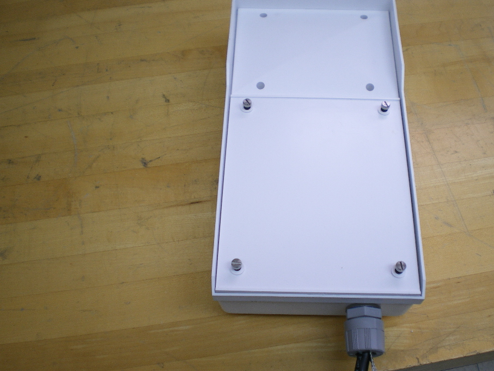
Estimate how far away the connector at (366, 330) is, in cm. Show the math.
Edge pixels: (373, 305), (373, 356)
Actual size ≈ 4.4 cm
Size in pixels = 356 - 305 = 51 px
Focal length ≈ 580 px
Distance = focal length · actual size / size in pixels = 580 · 4.4 / 51 = 50.0 cm
